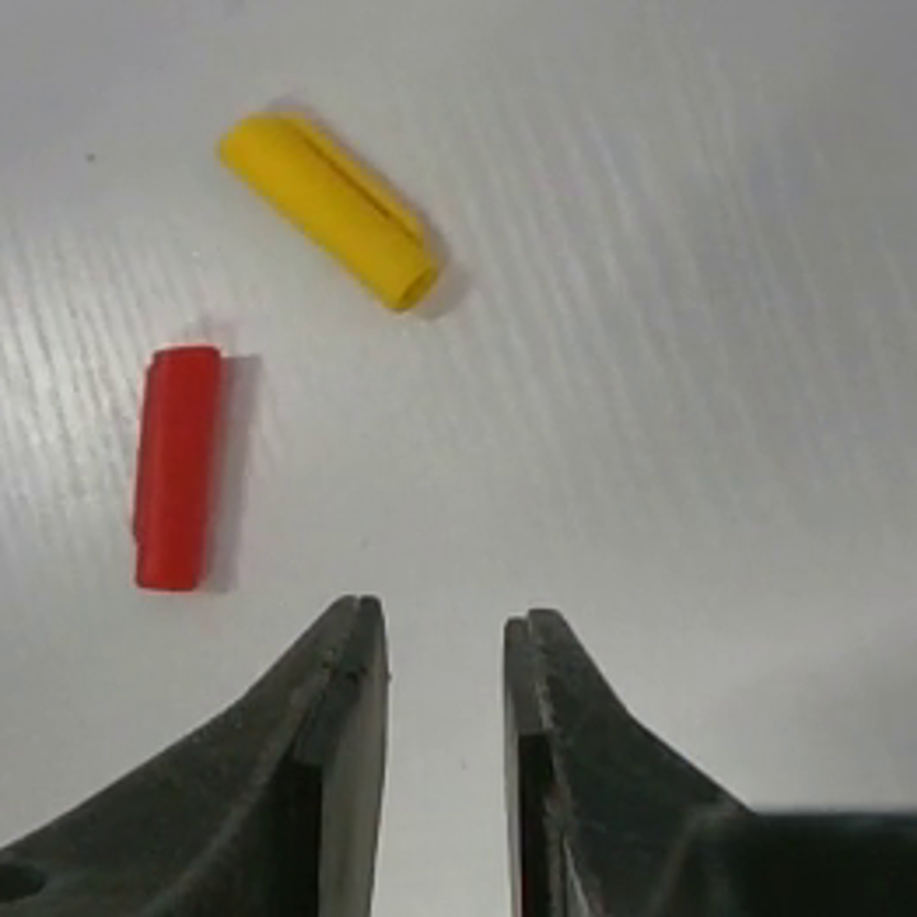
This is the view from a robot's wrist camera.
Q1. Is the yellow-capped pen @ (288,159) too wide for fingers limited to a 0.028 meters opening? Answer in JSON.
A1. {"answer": false}

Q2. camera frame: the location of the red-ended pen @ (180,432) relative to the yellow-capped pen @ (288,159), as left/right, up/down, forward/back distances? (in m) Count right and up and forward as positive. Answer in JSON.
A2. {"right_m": -0.019, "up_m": -0.045, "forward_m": 0.005}

